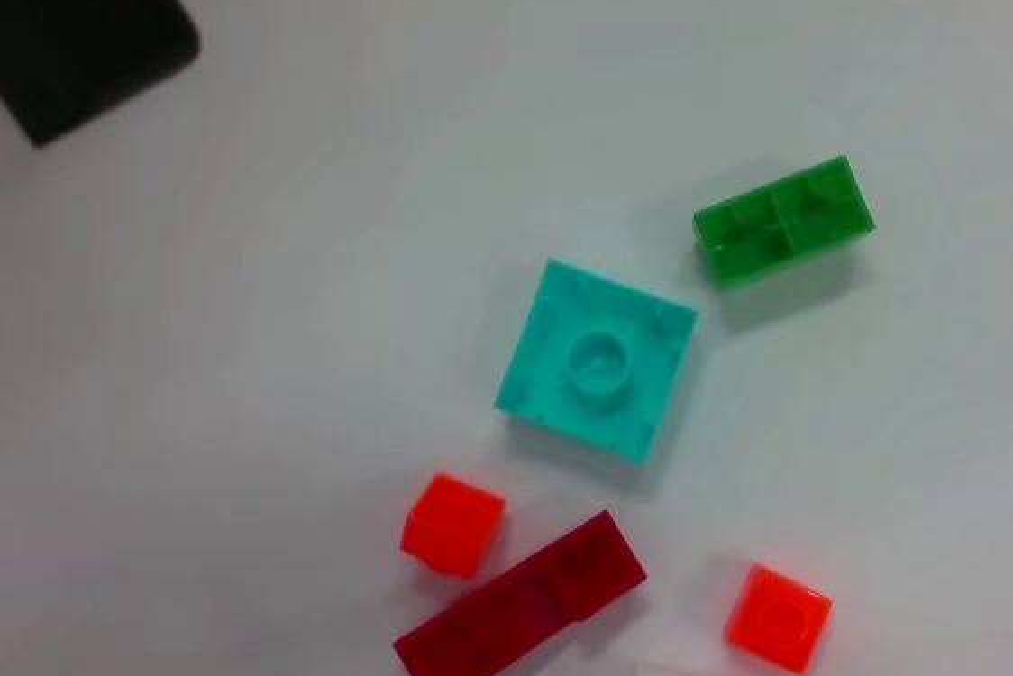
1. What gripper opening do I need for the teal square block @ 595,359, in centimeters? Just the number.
3.2
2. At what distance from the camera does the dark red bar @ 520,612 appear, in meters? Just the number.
0.213
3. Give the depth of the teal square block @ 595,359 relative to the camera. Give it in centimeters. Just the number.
22.0
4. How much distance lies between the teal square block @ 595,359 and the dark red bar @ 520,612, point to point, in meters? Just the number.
0.051
